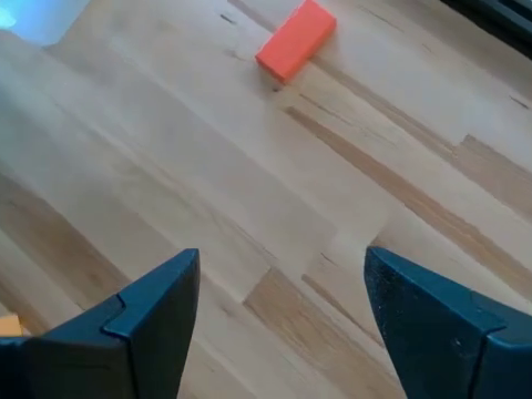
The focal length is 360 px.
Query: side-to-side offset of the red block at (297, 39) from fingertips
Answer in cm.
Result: right 2.4
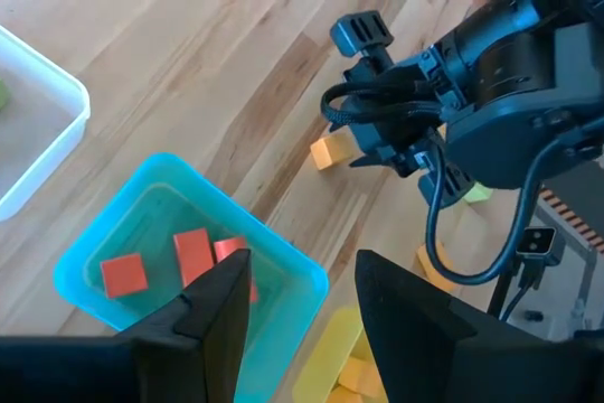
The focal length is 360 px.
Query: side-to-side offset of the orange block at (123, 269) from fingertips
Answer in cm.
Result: left 13.4
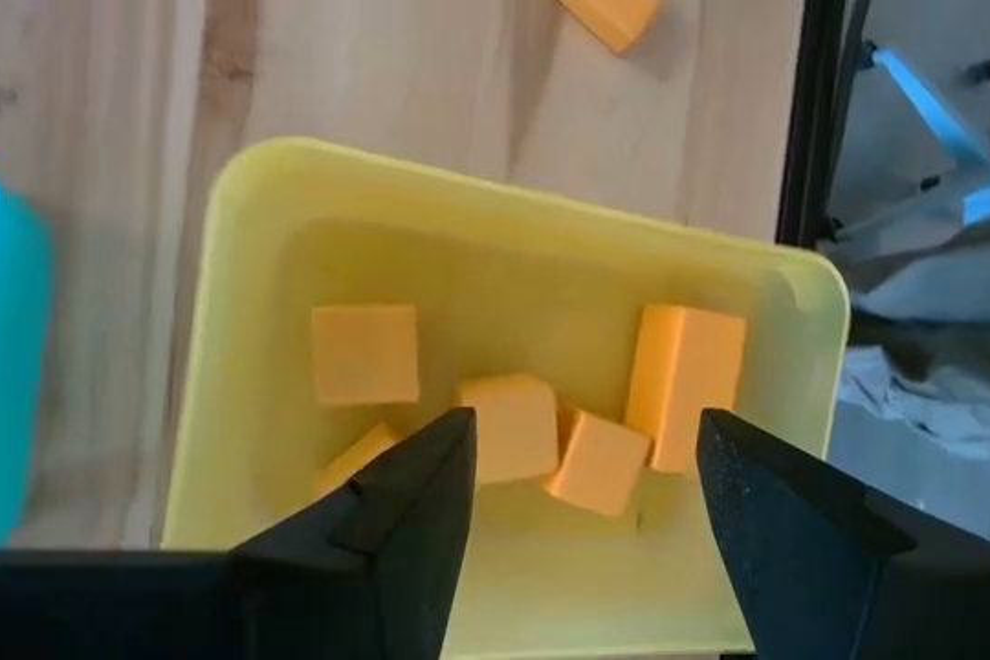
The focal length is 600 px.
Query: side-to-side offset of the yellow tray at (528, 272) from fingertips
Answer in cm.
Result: left 1.6
